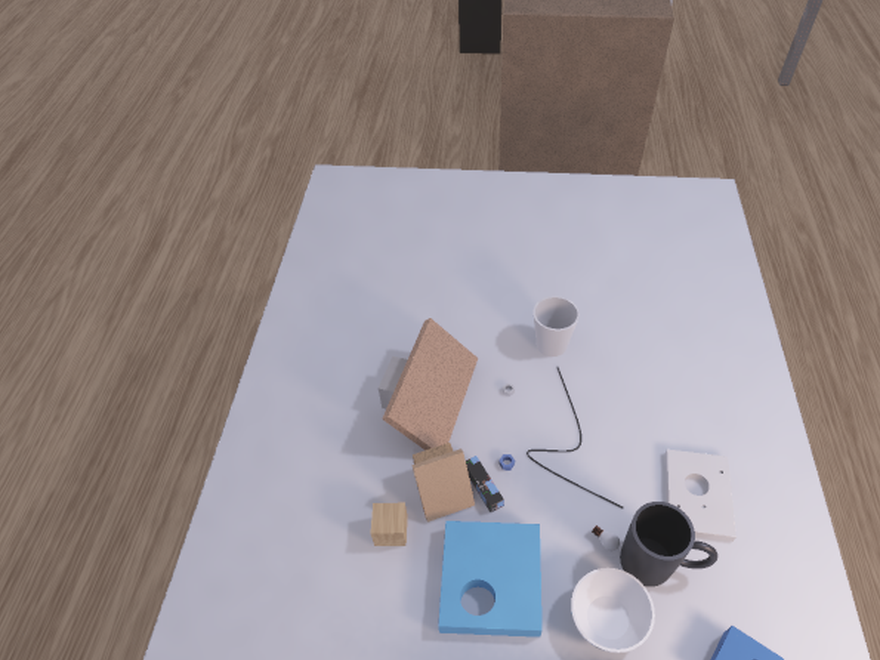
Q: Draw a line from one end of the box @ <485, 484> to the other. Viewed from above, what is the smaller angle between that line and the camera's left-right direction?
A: 63°
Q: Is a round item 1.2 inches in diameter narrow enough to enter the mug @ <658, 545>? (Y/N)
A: Y
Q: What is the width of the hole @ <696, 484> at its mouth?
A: 1.3 inches
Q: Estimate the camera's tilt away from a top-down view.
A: 41°
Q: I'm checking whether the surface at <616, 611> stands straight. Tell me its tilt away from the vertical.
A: 89°
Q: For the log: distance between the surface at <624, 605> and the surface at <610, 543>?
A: 2.9 inches
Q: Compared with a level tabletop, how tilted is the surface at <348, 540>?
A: 0°
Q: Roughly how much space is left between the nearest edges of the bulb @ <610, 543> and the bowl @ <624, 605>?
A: 1.5 inches
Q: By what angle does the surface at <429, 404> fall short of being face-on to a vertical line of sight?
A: 45°
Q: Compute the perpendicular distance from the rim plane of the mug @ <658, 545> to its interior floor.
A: 3.6 inches
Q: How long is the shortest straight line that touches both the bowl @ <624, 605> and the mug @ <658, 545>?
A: 0.3 inches
